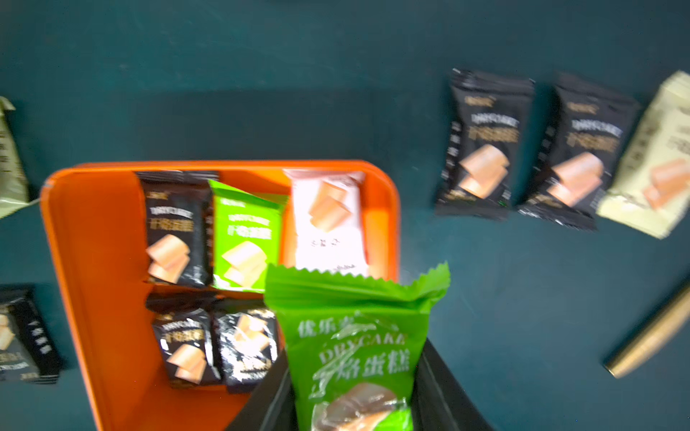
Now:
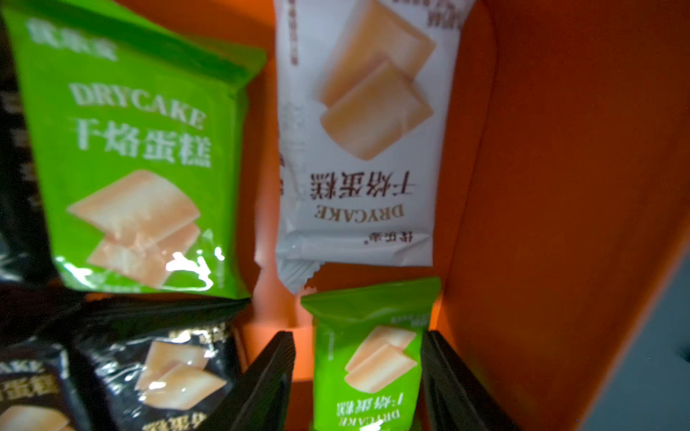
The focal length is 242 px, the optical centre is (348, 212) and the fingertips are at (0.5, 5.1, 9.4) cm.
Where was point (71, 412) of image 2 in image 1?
[205, 350]
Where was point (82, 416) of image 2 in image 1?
[209, 353]
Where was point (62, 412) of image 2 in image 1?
[202, 350]
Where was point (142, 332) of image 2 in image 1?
[237, 310]
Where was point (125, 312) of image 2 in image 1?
[231, 302]
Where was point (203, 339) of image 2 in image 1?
[261, 316]
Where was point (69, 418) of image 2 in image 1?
[204, 353]
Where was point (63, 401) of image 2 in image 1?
[204, 344]
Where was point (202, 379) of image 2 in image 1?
[261, 338]
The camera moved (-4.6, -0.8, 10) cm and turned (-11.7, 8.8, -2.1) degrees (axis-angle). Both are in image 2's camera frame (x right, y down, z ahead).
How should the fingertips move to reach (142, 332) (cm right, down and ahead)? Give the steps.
Match in image 1: (237, 310)
Lens distortion: small
With the camera's turn undone = (237, 310) rotated by (11.7, -8.8, 2.1) degrees = (194, 257)
Parallax in y = 257 - 332 = -75 px
Pixels from centre = 257 - 212 = 45 px
Depth = (focal length * move down - pixels from centre * move ahead) / parallax = (242 * (-0.8) - 45 * 10) / (-75) = (-193.6 - 450) / (-75) = -643.6 / (-75) = 8.6 cm
Right of the camera ~ -7.3 cm
Down from the camera ~ 4.0 cm
Offset = (right, down, depth) - fingertips = (-7.3, 4.0, 8.6) - (0.5, 5.1, 9.4) = (-7.8, -1.1, -0.8) cm
Would closing now pinch that exact spot? no
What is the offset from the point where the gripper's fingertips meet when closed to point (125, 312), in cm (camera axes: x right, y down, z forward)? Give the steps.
Match in image 1: (231, 302)
Lens distortion: small
With the camera's turn undone = (231, 302) rotated by (11.7, -8.8, 2.1) degrees = (186, 249)
Parallax in y = 249 - 312 = -63 px
Pixels from centre = 249 - 212 = 37 px
Depth = (focal length * move down - pixels from centre * move ahead) / parallax = (242 * (-0.8) - 37 * 10) / (-63) = (-193.6 - 370) / (-63) = -563.6 / (-63) = 8.9 cm
Right of the camera ~ -8.3 cm
Down from the camera ~ 3.5 cm
Offset = (right, down, depth) - fingertips = (-8.3, 3.5, 8.9) - (0.5, 5.1, 9.4) = (-8.8, -1.6, -0.5) cm
Would closing now pinch that exact spot? no
